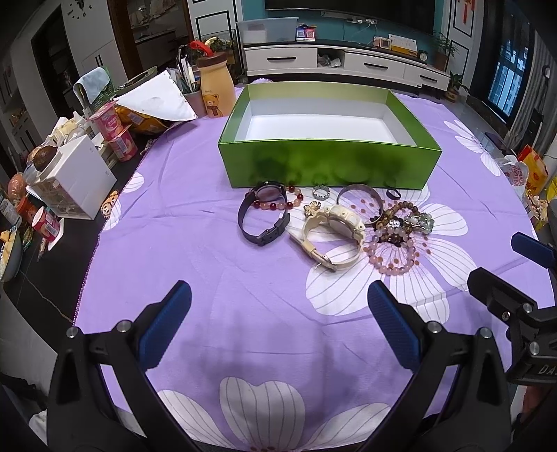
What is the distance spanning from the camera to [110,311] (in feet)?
0.599

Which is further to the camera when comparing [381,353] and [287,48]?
[287,48]

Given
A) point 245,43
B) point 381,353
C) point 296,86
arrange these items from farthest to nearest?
point 245,43
point 296,86
point 381,353

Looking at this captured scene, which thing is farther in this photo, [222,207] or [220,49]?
[220,49]

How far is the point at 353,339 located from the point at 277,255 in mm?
115

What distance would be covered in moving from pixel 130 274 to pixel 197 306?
0.104m

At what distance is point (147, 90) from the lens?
1.173 feet

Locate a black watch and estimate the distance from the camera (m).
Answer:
[263,216], 0.249 m

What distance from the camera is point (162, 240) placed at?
236mm

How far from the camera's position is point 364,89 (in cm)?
32.2

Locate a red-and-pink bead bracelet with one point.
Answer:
[283,205]

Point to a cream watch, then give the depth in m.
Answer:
(332,233), 0.230 m

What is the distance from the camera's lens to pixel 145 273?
0.695 feet

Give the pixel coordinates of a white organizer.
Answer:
(81, 177)

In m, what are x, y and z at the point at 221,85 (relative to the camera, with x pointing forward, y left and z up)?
(0.352, 0.113, 0.269)

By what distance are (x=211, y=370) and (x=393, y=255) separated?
220 mm

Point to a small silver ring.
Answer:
(320, 192)

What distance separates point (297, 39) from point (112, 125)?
1.738 meters

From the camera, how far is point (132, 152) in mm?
358

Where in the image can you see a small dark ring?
(393, 193)

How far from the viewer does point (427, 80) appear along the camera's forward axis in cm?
137.2

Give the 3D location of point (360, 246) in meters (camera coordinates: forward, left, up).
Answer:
(0.189, -0.077, -0.025)

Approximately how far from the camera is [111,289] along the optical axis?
199 mm
